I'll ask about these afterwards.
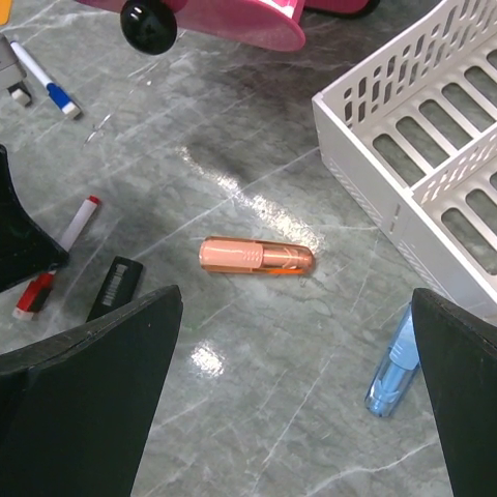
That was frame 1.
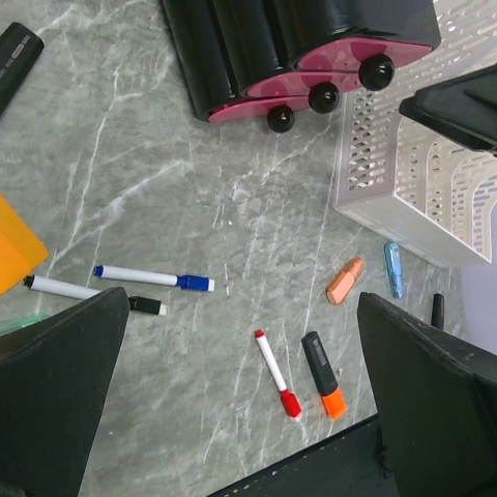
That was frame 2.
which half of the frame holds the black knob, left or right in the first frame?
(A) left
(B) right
(A)

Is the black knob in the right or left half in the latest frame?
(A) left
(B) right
(B)

